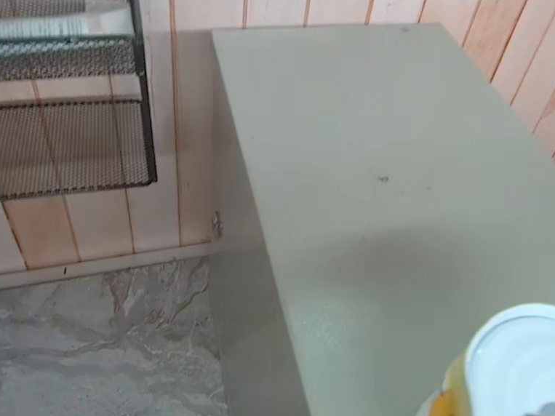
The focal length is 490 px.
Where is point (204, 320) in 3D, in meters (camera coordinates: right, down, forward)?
(-0.092, 0.129, 0.620)

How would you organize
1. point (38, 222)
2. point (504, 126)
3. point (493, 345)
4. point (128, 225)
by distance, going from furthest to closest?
point (128, 225) > point (38, 222) > point (504, 126) > point (493, 345)

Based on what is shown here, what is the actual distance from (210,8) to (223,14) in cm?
1.5

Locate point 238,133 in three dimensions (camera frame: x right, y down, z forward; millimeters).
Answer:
(-26, -45, 311)

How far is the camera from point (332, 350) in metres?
0.227

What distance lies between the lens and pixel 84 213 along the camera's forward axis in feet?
2.041

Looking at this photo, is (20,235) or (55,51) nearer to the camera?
(55,51)

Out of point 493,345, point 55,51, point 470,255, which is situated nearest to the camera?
point 493,345

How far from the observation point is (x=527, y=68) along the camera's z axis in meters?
0.660

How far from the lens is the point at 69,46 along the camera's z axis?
31.7cm

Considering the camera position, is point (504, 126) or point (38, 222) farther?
point (38, 222)

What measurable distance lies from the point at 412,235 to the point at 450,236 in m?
0.023

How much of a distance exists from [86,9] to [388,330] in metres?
0.298

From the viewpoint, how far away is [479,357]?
16.7cm

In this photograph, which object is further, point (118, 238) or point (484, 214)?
point (118, 238)

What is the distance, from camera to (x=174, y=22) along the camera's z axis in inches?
19.07

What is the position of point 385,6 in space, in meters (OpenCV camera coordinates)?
(0.122, -0.213, 0.537)

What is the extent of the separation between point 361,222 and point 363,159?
48 mm

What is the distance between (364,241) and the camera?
0.268m

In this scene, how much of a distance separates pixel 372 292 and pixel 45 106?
372 millimetres

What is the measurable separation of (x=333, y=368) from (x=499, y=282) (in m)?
0.105

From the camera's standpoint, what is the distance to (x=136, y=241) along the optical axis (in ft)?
2.230

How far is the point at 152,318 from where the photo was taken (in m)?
0.615
